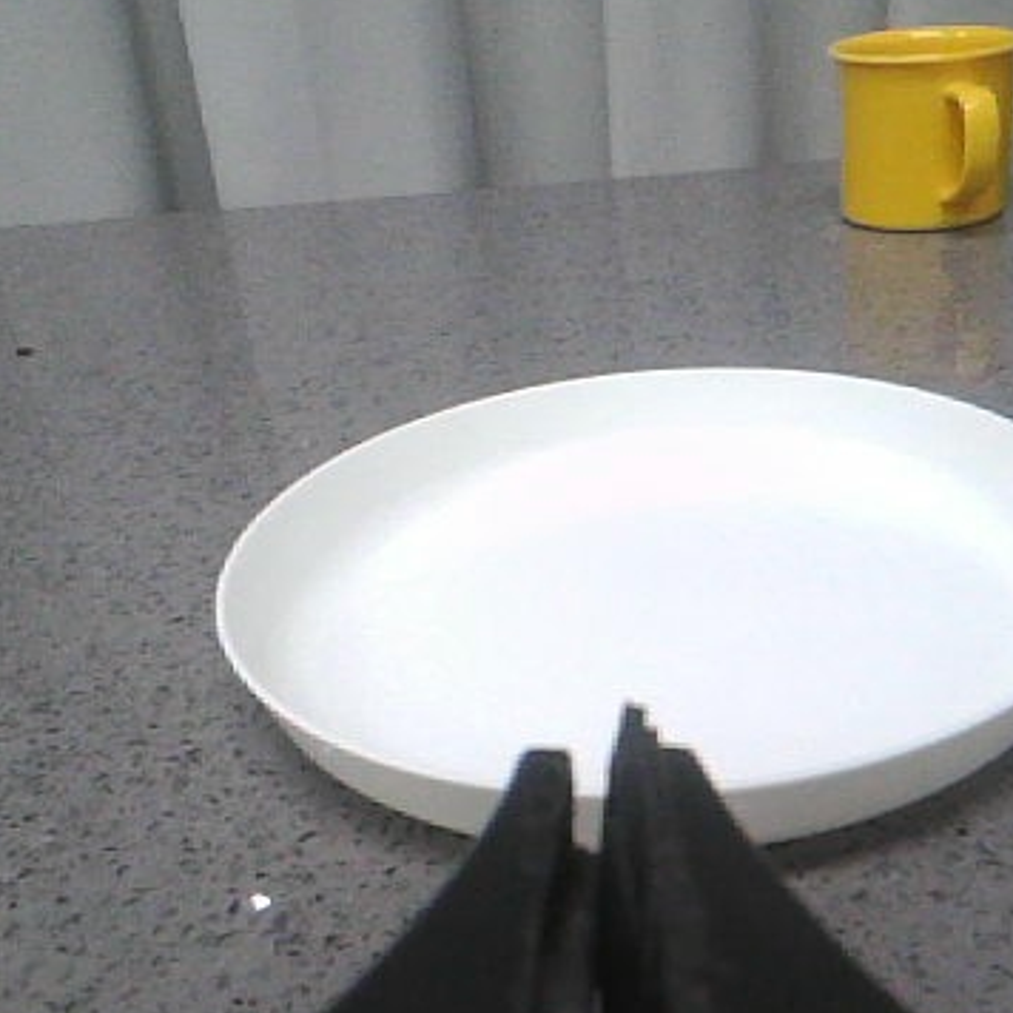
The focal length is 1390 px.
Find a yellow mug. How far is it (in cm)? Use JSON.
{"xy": [926, 92], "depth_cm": 53.1}
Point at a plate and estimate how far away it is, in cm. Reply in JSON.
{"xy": [843, 579], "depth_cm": 30.6}
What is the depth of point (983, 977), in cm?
19.7
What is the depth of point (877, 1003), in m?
0.08
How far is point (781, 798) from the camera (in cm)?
21.6
